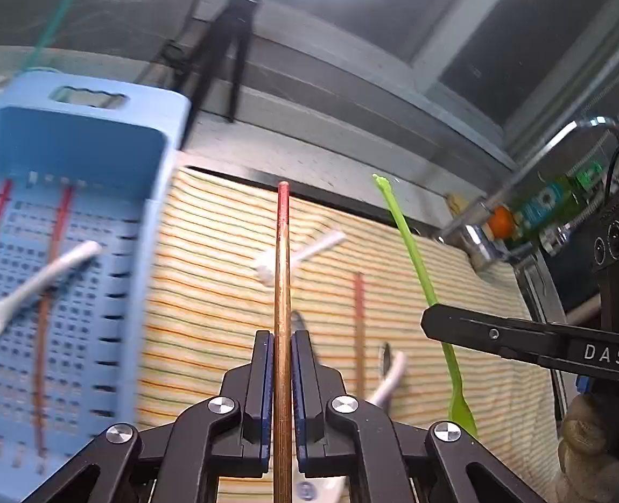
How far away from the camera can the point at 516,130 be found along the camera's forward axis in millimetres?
672

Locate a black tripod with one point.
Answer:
(228, 42)

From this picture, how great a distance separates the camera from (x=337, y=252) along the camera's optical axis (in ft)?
1.030

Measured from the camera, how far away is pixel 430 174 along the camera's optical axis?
543 millimetres

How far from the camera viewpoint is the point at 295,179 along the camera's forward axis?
406 millimetres

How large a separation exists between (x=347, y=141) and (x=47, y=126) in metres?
0.391

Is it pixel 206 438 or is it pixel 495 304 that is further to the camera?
pixel 495 304

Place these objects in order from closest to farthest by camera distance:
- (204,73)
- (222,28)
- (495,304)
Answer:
(222,28), (204,73), (495,304)

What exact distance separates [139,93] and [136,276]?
182 millimetres

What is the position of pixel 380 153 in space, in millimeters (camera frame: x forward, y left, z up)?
(496, -113, 154)

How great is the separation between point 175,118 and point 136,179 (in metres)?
0.063

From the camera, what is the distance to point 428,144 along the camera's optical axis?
498 mm

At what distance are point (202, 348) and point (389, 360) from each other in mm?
160

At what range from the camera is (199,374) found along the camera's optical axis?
0.193 metres

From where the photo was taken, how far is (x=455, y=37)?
0.450 meters

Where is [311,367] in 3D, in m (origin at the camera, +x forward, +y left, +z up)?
(0.098, -0.001, -0.036)

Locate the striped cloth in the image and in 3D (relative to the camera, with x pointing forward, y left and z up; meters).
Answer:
[212,284], at (0.234, 0.070, -0.024)

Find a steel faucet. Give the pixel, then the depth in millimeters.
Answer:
[552,144], 319 millimeters

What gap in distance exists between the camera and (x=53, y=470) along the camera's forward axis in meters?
0.126

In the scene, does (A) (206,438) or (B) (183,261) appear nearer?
(A) (206,438)
